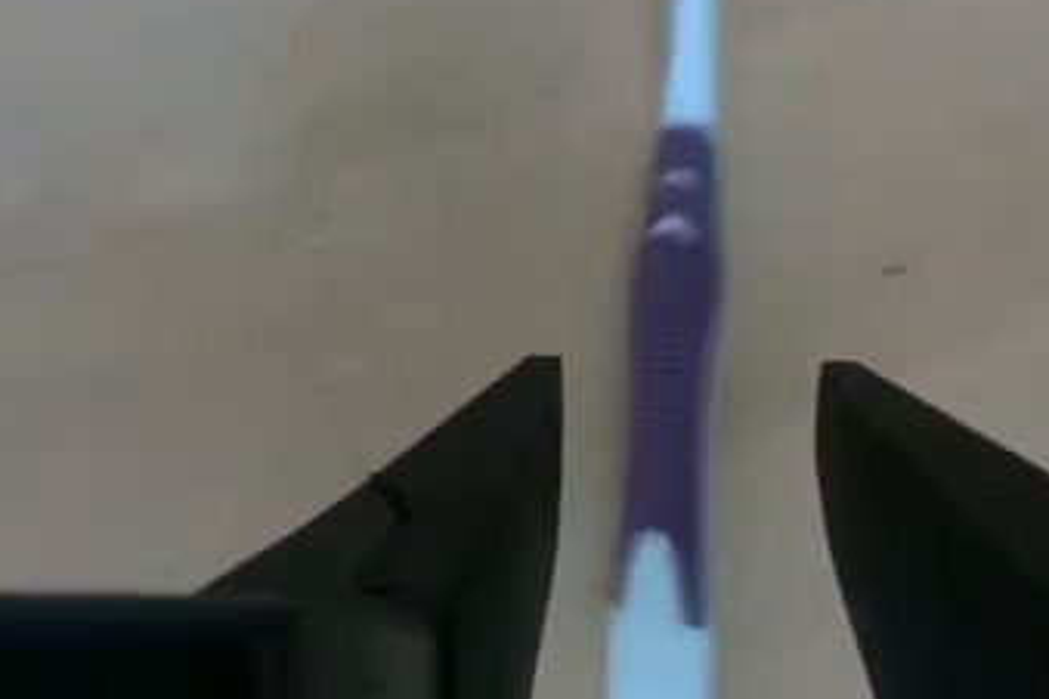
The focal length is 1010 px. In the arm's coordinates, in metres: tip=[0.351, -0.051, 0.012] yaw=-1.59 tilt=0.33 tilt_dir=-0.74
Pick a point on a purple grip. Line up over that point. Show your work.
Purple grip: at (669, 248)
Going straight down, the gripper lands at: (638, 358)
Error right in the image ≈ 0.004 m
Error up in the image ≈ 0.014 m
Image right, in the arm's axes = (cos(yaw), sin(yaw)) = (cos(-1.59), sin(-1.59)) = (-0.019, -1.000)
Image up, in the arm's axes = (-sin(yaw), cos(yaw)) = (1.000, -0.019)
Move = error right × image right + error up × image up = 0.004 × (-0.019, -1.000) + 0.014 × (1.000, -0.019) = (0.014, -0.004) m
Goal = tip + move = (0.351, -0.051) + (0.014, -0.004) = (0.365, -0.055) m
Distance to move = √(0.014² + (-0.004)²) = 0.015 m
Lined up before moving (within 0.02 m)? 0.015 < 0.02, so yes
